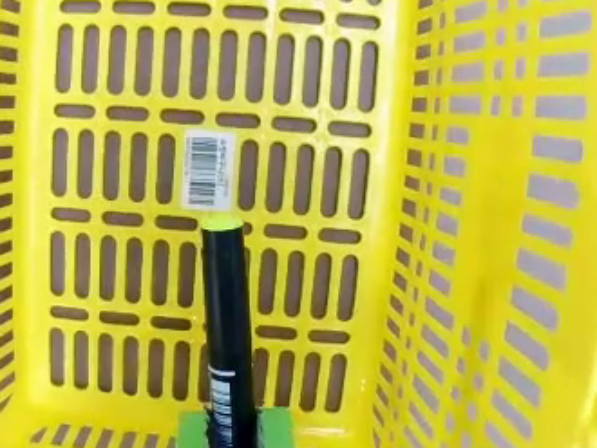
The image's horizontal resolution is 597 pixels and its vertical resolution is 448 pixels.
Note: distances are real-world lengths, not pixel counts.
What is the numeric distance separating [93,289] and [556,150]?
24.1 centimetres

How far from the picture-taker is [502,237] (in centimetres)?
21.3

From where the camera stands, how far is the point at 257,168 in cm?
32.1

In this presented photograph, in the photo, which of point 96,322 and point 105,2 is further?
point 96,322

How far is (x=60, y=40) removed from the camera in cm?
30.9

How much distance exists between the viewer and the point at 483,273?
0.738 feet

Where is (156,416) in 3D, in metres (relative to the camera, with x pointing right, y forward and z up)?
(-0.076, 0.339, -0.105)

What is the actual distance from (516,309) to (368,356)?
150 millimetres

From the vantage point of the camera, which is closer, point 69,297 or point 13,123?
point 13,123

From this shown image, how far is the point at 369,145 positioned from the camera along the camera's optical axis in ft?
1.06

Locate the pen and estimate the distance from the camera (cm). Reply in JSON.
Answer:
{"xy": [227, 336], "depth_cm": 13.4}

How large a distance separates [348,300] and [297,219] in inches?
1.98

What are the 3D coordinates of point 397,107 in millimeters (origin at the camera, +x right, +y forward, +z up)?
(49, 319, 58)

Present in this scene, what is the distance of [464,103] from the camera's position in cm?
24.7

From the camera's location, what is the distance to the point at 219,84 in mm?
317

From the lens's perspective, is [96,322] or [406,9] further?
[96,322]

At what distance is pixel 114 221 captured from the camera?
32.4 cm

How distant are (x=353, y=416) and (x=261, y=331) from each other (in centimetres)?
7.0
